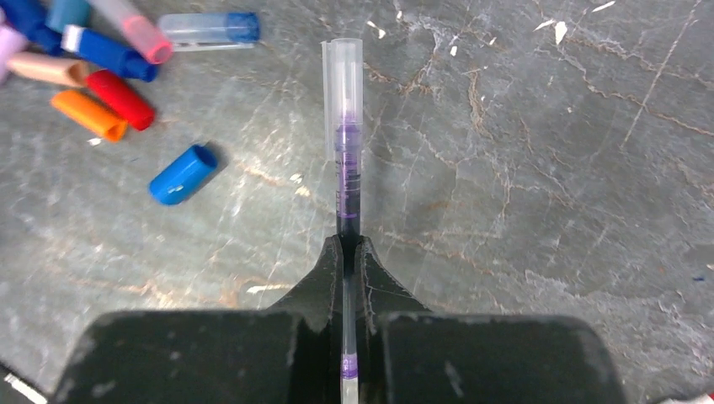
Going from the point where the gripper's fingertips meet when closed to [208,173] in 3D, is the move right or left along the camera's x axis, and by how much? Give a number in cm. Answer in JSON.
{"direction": "left", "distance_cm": 6.7}

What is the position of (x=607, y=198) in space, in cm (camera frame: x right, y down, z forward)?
(11.0, -0.2, 15.7)

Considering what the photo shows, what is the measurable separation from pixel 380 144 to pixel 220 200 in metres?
0.08

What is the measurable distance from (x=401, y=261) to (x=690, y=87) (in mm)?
138

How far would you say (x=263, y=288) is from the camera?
18.9 centimetres

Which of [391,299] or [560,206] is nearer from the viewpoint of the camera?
[391,299]

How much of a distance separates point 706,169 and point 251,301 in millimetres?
215

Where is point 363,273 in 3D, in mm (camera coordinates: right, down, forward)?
(2, 20, 101)

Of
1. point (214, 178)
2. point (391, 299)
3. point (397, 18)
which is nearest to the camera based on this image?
point (391, 299)

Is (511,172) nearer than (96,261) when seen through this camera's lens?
Yes

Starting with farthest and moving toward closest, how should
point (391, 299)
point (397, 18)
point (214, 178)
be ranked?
1. point (214, 178)
2. point (397, 18)
3. point (391, 299)

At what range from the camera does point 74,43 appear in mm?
161

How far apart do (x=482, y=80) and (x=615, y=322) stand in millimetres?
129

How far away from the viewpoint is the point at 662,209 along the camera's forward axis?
156 millimetres

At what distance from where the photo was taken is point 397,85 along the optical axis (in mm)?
158

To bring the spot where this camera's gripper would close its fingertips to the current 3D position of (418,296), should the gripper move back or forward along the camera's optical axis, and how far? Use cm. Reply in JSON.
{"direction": "forward", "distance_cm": 2.9}

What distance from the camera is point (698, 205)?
153mm

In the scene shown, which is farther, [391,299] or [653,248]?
[653,248]

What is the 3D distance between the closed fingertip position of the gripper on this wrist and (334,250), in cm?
2.7

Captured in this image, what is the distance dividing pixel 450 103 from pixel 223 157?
0.11 m

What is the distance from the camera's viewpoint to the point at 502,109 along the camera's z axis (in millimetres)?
155

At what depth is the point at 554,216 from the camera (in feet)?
0.53

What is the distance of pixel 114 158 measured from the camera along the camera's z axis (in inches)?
7.23

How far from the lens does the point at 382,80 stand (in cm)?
15.9

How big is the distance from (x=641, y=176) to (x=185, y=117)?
0.21m

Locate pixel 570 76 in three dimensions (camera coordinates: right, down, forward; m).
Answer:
(0.089, -0.052, 0.149)

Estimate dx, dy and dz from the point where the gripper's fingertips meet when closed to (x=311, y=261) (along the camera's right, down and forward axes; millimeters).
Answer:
(-20, 12, 33)
